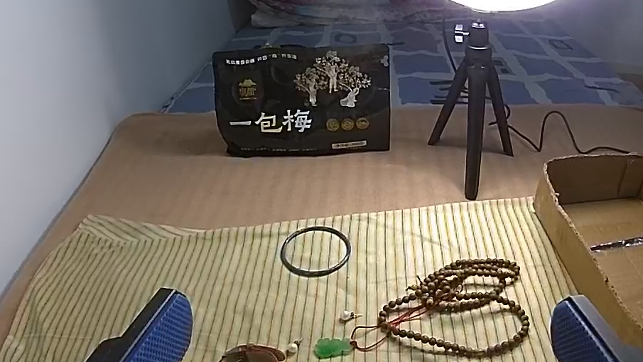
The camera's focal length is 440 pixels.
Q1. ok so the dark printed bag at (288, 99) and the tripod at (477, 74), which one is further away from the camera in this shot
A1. the dark printed bag

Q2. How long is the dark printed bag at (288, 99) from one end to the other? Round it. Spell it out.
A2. twenty-three centimetres

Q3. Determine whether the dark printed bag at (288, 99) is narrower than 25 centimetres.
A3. yep

